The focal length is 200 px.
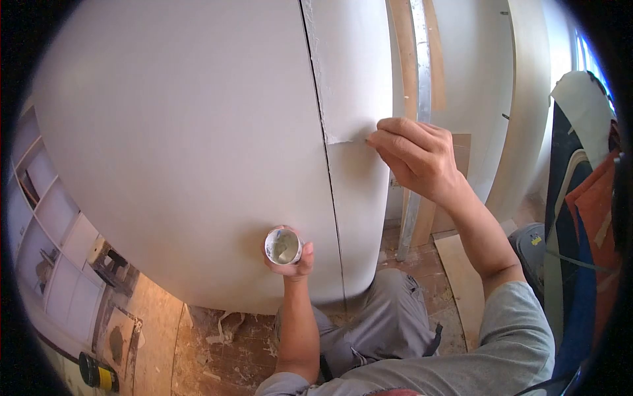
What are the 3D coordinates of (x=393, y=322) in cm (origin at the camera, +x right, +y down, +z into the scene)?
(23.1, 36.0, 51.7)

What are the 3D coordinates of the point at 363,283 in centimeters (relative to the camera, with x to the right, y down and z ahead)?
(15.6, 27.1, 64.9)

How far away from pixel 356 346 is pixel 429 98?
2.895 feet

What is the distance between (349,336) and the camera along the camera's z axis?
543 mm

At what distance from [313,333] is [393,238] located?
0.938m

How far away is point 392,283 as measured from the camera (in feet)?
2.030

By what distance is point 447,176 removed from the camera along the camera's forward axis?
207 mm

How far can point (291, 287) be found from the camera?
0.421 metres

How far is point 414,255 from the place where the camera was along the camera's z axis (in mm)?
1057

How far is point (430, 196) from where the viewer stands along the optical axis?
0.781 feet

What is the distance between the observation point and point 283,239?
0.384 metres

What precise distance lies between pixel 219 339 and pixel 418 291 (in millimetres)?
1037

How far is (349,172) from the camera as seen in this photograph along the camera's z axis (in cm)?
30.6

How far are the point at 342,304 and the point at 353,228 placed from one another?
468mm

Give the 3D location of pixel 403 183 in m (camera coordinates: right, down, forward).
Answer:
(0.115, -0.028, 0.254)

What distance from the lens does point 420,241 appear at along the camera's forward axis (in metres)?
1.089
